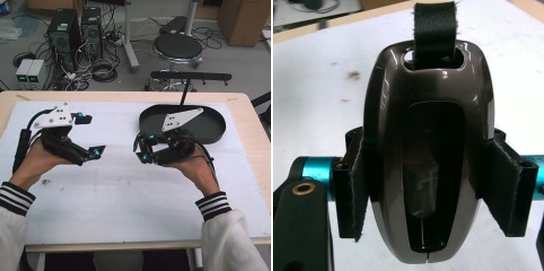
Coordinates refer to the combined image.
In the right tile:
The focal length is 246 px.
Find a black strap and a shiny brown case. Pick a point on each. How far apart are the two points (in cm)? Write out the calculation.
Black strap: pixel (434, 31), depth ~ 7.1 cm
Shiny brown case: pixel (428, 157), depth ~ 8.5 cm
Offset across the image ~ 3.8 cm
Depth offset = 8.5 - 7.1 = 1.4 cm
Distance = sqrt(offset across the image**2 + depth offset**2) = sqrt(3.8**2 + 1.4**2) = 4.0 cm
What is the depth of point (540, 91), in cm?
31.5
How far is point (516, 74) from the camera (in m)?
0.34
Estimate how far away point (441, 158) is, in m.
0.09
